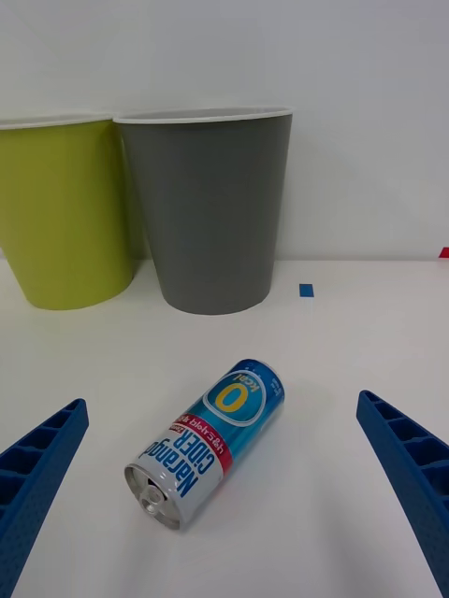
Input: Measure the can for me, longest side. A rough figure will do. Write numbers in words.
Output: Fourteen centimetres
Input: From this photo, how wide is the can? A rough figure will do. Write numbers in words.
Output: Five centimetres
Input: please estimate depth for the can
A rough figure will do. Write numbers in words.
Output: Twenty-three centimetres
